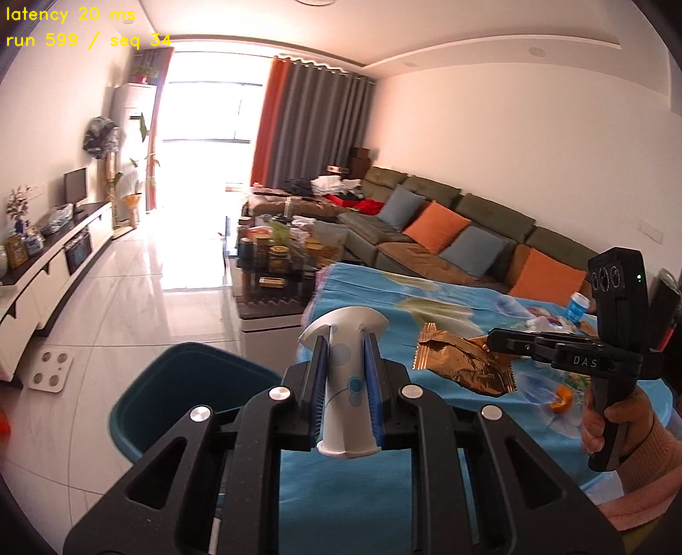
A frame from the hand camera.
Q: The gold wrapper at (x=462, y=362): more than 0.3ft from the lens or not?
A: yes
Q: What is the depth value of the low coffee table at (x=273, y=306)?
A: I'd say 3.1ft.
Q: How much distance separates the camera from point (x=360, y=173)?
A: It's 11.5ft away.
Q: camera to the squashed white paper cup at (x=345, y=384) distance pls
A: Roughly 0.4ft from the viewpoint.
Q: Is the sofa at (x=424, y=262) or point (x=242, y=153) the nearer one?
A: Should be the sofa at (x=424, y=262).
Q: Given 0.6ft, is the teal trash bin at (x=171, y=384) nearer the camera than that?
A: no
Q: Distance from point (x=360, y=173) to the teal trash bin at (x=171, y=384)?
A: It comes to 11.8ft.
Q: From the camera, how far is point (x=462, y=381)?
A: It's 0.6ft away.
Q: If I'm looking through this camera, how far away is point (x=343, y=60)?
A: 9.0ft from the camera.
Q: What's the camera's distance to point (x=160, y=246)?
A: The depth is 6.7ft.
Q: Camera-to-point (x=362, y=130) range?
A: Around 11.9ft.
